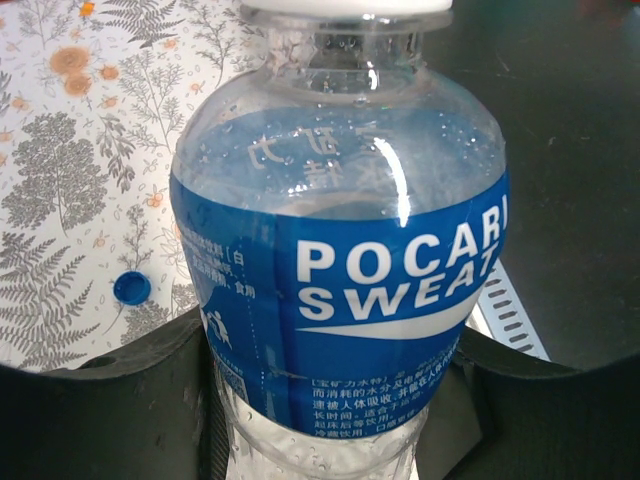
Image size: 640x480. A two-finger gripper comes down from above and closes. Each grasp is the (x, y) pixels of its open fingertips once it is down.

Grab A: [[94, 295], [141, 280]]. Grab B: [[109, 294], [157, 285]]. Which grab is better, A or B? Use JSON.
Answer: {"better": "B", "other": "finger_hits_object"}

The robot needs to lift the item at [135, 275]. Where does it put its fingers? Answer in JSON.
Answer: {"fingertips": [[115, 274], [150, 303]]}

